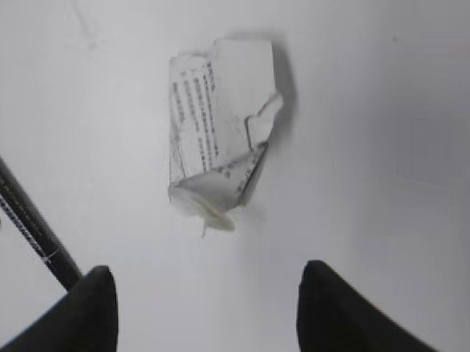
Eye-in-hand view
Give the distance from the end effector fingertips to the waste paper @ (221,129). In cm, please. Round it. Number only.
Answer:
9
